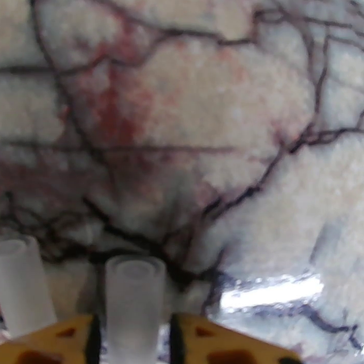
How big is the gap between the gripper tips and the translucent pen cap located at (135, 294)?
1.6 cm
